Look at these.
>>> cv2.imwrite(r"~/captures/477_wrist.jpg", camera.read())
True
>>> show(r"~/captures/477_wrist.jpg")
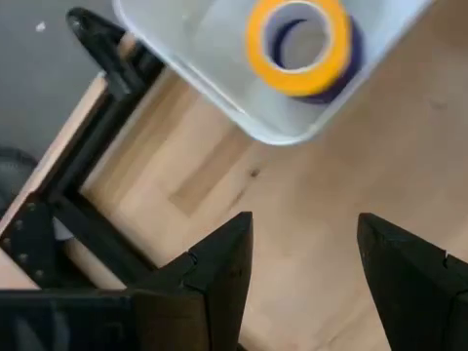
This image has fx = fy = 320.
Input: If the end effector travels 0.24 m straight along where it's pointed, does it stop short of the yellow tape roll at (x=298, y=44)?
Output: No.
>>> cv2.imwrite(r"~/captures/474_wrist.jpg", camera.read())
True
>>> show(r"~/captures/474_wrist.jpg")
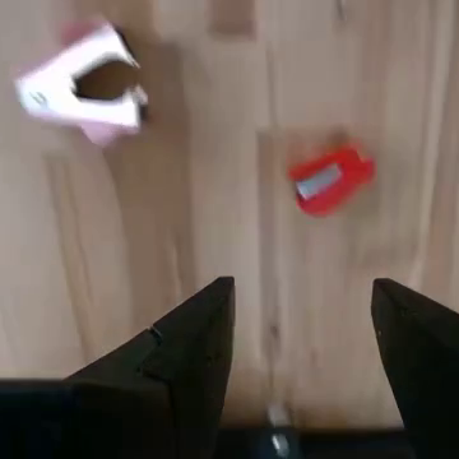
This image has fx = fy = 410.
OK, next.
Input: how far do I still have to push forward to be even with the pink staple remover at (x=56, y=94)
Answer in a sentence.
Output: The forward distance from the fingertips along the tool axis to the pink staple remover at (x=56, y=94) is 0.086 m.
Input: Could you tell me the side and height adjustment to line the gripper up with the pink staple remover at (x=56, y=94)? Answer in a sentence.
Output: For a straight-on approach to the pink staple remover at (x=56, y=94), shift the end effector 0.100 m left and 0.051 m up.
